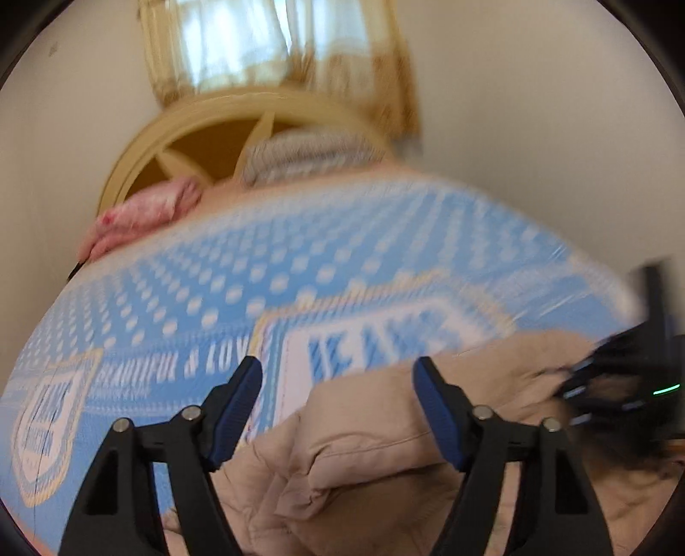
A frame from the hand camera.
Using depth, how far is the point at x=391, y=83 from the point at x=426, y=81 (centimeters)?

27.2 cm.

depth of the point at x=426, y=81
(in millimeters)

1161 mm.

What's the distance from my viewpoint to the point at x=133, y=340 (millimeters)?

325 mm.

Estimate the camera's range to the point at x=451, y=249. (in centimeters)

42.7 cm.

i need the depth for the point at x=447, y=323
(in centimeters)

29.5 cm.

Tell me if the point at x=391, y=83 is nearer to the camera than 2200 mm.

Yes.

